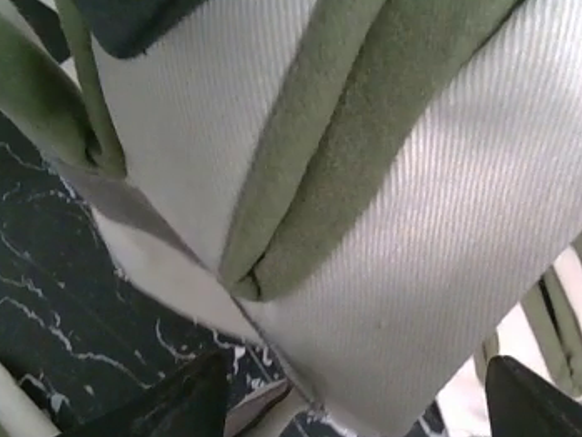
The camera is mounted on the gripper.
Prompt: Which one is deeper in the image, the surface at (x=522, y=311) or the surface at (x=456, y=341)?
Response: surface at (x=522, y=311)

Prompt: From the camera's point of view, is the surface at (x=564, y=209) more than 0.2 m away? (yes/no)
Response: no

Prompt: Where along the depth axis is the surface at (x=329, y=105), counting from the camera, in metres? Number only.
Response: 0.077

Prompt: Calculate the distance from the surface at (x=522, y=311) to the surface at (x=257, y=75). Report lengths in metres. Number only.
Response: 0.283

Prompt: closer to camera: the surface at (x=257, y=75) or the surface at (x=342, y=306)?
Response: surface at (x=257, y=75)

Prompt: Between the surface at (x=456, y=341) and the surface at (x=329, y=105), how far is it, in metres? Number only.
Response: 0.041

Prompt: Depth estimate for the surface at (x=297, y=157), please. Report lengths in metres. Number only.
Response: 0.081

Prompt: How far would I have to move to get from the surface at (x=342, y=306) to the surface at (x=297, y=157) in a straight line, in metres? Number only.
Response: 0.027

